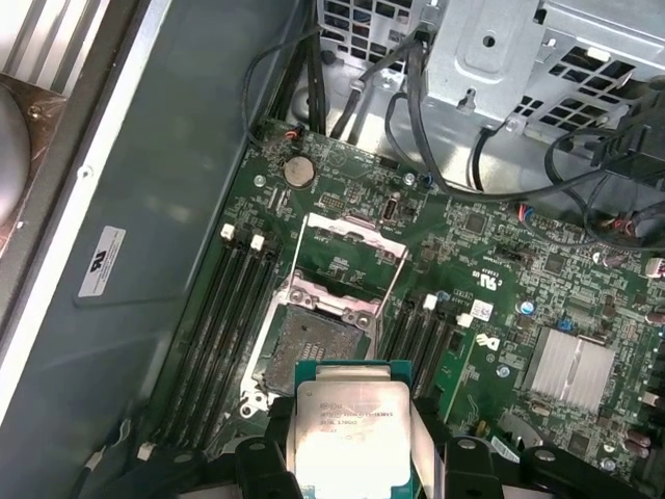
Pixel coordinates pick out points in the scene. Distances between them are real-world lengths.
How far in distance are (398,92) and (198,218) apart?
16.6 cm

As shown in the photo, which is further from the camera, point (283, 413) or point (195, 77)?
point (195, 77)

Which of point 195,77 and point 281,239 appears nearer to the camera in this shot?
point 195,77

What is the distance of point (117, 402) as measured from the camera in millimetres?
237

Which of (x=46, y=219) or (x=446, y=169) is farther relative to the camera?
(x=446, y=169)

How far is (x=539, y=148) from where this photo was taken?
29.2 cm

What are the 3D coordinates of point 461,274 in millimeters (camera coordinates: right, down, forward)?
(87, 14, 273)

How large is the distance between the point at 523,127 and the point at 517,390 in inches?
7.13

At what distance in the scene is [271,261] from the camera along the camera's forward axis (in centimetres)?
27.0

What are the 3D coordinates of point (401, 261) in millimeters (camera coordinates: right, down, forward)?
(47, 5, 272)

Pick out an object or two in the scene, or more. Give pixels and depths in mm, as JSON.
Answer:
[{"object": "cpu cover", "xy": [352, 222], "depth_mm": 253}, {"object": "finned heatsink", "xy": [572, 364], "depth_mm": 258}]

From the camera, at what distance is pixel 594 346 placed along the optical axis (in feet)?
0.85

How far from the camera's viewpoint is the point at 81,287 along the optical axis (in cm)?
15.9

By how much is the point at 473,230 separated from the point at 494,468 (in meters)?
0.19

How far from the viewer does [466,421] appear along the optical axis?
0.876 feet

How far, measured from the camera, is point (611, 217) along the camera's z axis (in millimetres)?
276

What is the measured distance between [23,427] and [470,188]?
26.7 centimetres

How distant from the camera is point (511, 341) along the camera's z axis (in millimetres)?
269
